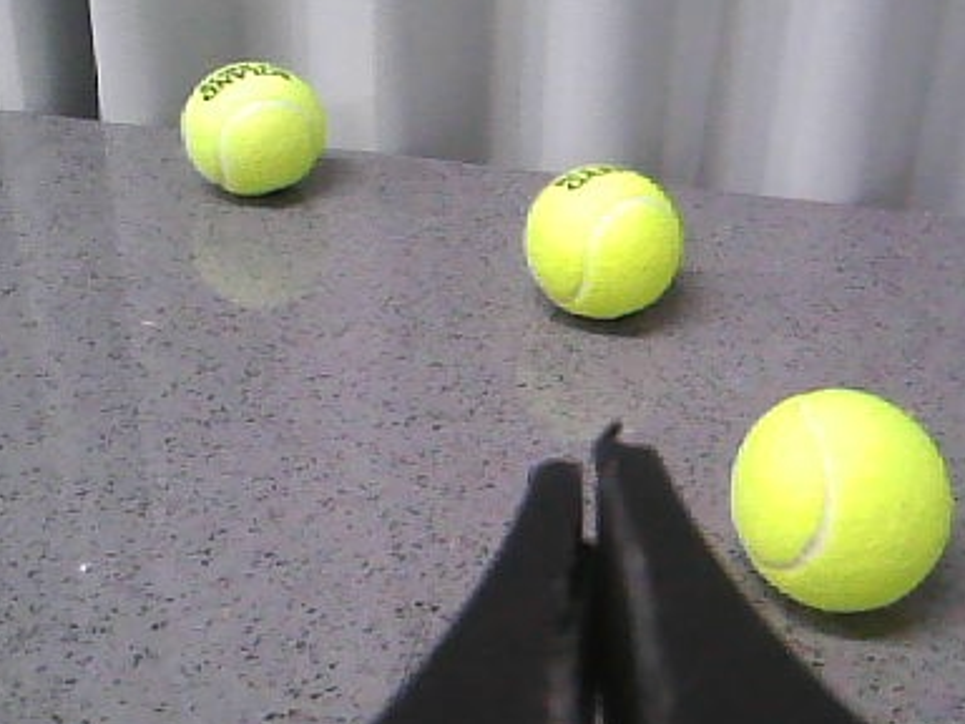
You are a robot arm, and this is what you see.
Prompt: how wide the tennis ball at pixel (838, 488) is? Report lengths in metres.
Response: Just about 0.064 metres.

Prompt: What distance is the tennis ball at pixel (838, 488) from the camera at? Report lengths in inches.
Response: The tennis ball at pixel (838, 488) sits about 14.0 inches away.

